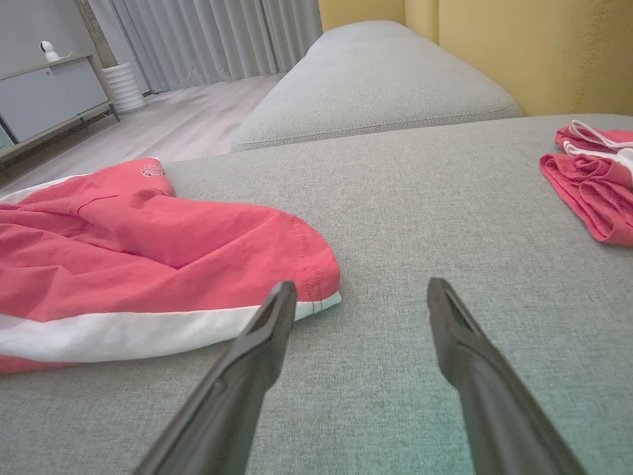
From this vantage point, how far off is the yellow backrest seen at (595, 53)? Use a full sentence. From the lens, the yellow backrest seen at (595, 53) is about 41.9 cm away.
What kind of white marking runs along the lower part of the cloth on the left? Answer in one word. Stripe
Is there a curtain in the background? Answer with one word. Yes
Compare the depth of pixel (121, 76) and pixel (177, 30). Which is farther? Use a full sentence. In this photo, of pixel (121, 76) and pixel (177, 30), the more distant one is pixel (177, 30).
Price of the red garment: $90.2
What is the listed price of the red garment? $90.2
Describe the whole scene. Two pieces of red and white fabric lie on a grey upholstered surface, one spread out on the left and one bunched up on the right. Behind them are a grey cushioned section and a yellow backrest, with a low cabinet, a white pot and grey curtains further back. Two dark gripper fingers reach in from the bottom of the view.
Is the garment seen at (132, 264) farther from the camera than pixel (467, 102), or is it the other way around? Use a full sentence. Of the garment seen at (132, 264) and pixel (467, 102), the more distant from the viewpoint is pixel (467, 102).
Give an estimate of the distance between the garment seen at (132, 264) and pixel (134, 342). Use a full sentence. The Euclidean distance from the garment seen at (132, 264) to pixel (134, 342) measures 5.8 cm.
